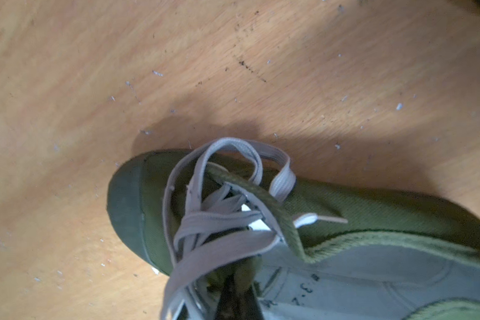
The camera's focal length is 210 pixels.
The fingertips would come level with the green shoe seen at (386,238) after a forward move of 24 millimetres.
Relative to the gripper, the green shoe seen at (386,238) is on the right.
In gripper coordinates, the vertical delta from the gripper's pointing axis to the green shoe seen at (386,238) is 2 millimetres up.
